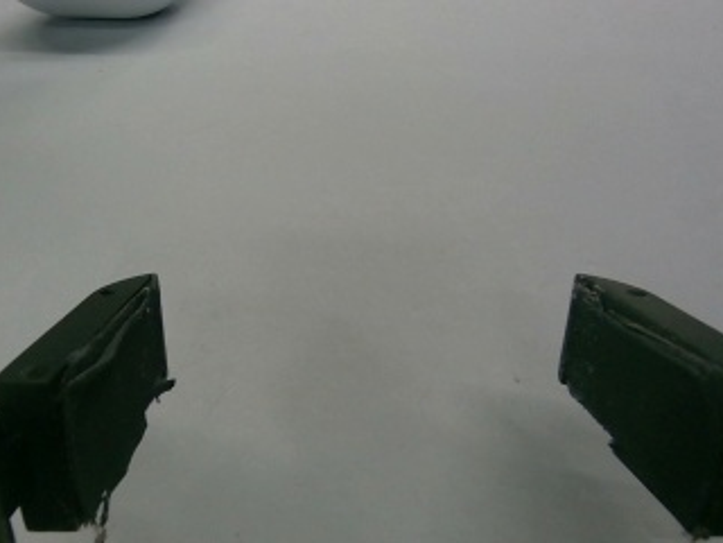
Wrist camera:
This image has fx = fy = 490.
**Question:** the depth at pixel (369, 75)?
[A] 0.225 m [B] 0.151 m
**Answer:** A

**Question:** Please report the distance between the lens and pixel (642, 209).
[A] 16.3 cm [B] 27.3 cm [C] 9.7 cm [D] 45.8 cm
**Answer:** A

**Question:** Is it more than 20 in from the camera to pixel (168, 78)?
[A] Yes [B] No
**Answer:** B

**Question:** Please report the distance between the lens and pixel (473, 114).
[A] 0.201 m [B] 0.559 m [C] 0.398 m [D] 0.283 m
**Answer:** A

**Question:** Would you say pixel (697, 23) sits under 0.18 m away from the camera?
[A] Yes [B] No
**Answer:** B

